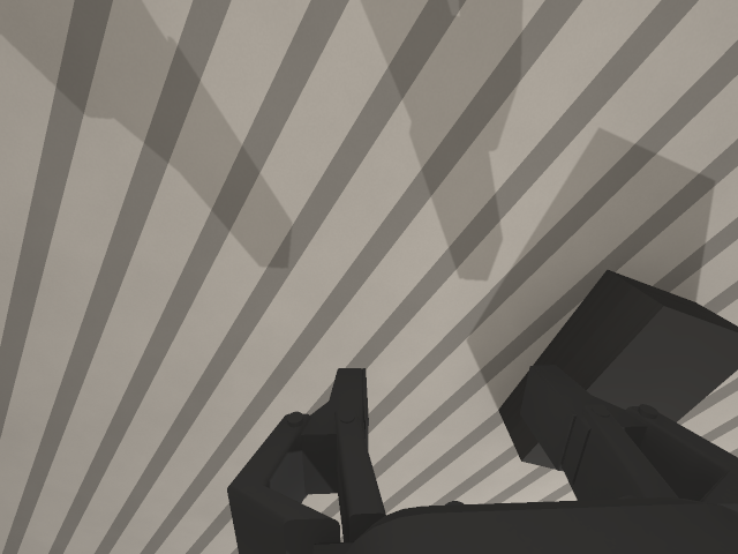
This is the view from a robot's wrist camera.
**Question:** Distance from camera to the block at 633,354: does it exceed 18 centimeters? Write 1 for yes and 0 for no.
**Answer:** 0

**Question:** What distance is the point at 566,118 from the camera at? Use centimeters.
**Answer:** I'd estimate 10.6 centimeters.

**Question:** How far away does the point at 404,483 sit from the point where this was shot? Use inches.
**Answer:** I'd estimate 7.8 inches.

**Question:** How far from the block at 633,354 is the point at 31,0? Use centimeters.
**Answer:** About 22.3 centimeters apart.

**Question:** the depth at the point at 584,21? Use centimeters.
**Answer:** 9.5 centimeters or so.

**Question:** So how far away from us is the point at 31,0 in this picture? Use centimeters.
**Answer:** It's about 9.1 centimeters away.

